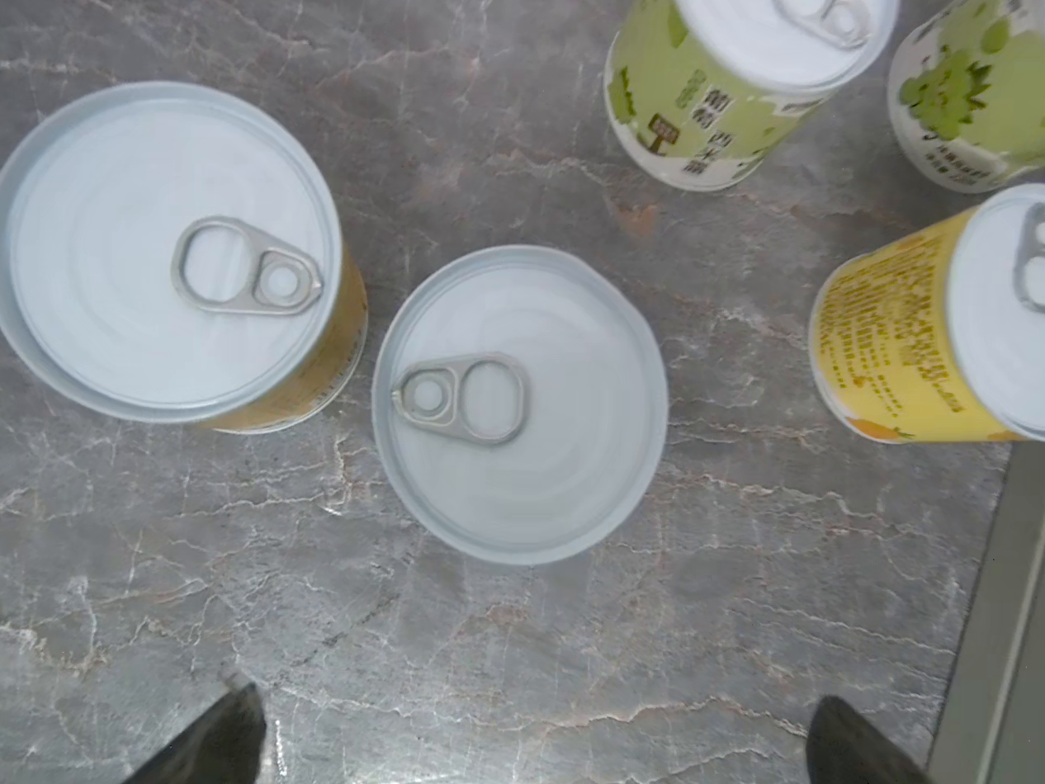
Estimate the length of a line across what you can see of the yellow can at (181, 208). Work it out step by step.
True size: about 7.6 cm
Edges: (157, 424), (195, 85)
Apparent size = sqrt((195 - 157)^2 + (424 - 85)^2) = 341 px
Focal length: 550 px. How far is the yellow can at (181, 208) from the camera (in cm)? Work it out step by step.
Depth = focal length * true size / apparent size = 550 * 7.6 / 341 = 12.3 cm
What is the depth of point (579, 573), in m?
0.20
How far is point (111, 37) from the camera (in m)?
0.19
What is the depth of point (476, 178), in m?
0.20
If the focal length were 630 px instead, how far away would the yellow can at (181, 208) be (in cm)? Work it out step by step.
Depth = focal length * true size / apparent size = 630 * 7.6 / 341 = 14.0 cm
